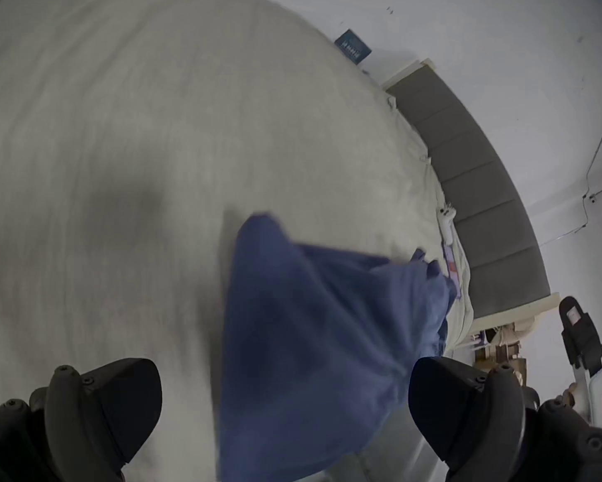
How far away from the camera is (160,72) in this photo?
0.149 metres

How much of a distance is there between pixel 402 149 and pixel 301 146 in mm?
491

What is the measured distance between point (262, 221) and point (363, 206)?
18.5 centimetres

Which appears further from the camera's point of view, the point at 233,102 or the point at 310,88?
the point at 310,88

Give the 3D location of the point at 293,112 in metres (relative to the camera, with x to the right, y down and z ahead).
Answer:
(-0.008, -0.163, 0.272)

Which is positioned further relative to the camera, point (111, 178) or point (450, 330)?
point (450, 330)

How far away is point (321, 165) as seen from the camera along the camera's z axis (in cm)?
27.1

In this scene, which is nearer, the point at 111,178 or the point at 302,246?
the point at 111,178

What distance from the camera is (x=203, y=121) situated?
6.67 inches

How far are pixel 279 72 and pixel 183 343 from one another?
359 mm

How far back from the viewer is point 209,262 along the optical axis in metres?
0.139

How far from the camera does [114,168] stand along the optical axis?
0.356ft

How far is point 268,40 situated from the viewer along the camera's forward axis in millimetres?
323

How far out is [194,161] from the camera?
15.3 cm

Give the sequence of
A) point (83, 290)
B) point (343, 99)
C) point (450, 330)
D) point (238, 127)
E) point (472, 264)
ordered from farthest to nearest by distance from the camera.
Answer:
point (472, 264), point (450, 330), point (343, 99), point (238, 127), point (83, 290)

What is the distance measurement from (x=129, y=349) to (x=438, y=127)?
1074mm

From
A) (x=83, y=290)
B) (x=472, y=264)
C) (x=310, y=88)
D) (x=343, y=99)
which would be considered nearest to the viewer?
(x=83, y=290)

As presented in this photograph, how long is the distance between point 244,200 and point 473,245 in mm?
761

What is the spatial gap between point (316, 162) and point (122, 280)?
0.760ft

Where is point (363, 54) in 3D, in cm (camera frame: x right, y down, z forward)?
(31.7, -91.1, 89.0)

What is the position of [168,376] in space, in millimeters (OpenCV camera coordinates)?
(-69, 72, 98)

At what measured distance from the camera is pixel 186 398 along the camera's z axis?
0.099 metres

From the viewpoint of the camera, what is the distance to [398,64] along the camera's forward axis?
938mm
